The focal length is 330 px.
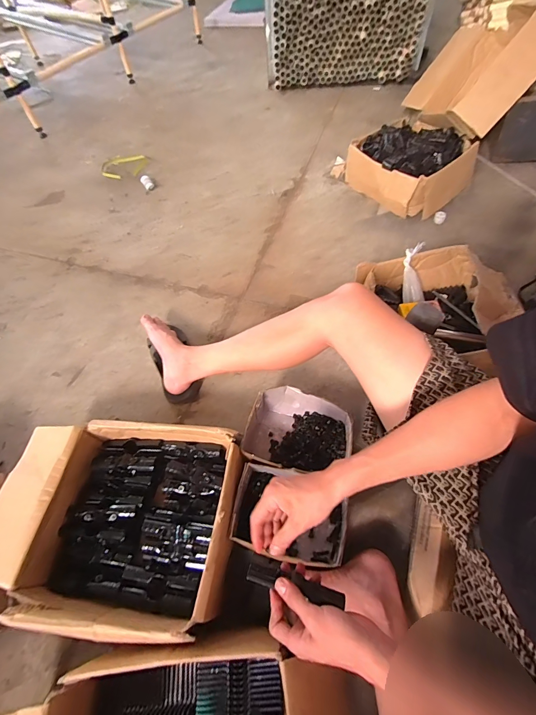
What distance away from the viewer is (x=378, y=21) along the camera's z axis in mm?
1415

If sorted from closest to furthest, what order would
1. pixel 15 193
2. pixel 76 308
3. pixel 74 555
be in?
pixel 74 555 < pixel 76 308 < pixel 15 193

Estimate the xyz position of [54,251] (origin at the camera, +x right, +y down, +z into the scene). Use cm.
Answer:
(-73.6, -36.4, 114.1)

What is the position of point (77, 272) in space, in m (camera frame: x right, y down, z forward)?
(-0.620, -0.277, 1.079)

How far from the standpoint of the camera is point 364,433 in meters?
0.576

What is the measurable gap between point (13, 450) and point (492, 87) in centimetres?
170.9

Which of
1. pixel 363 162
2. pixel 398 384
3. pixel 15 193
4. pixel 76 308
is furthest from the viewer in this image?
pixel 15 193

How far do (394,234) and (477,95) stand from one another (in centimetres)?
51.9

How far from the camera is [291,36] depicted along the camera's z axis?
56.85 inches

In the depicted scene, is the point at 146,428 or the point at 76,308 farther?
the point at 76,308

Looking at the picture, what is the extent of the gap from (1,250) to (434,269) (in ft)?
4.658

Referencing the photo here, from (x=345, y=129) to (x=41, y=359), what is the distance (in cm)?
146.7

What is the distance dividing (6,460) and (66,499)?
0.246m

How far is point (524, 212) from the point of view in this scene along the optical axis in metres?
1.063

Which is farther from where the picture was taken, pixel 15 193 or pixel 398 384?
pixel 15 193

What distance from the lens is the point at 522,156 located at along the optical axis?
1.176 m

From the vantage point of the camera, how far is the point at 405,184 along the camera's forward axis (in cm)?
102.4

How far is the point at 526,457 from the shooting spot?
1.171 feet

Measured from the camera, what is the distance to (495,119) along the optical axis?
108.2 cm

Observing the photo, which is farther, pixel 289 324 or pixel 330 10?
pixel 330 10

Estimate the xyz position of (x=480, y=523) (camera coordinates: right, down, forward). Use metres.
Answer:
(0.255, 0.199, 0.398)

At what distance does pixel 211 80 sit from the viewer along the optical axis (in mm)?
1773

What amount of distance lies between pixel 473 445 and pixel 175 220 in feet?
3.755
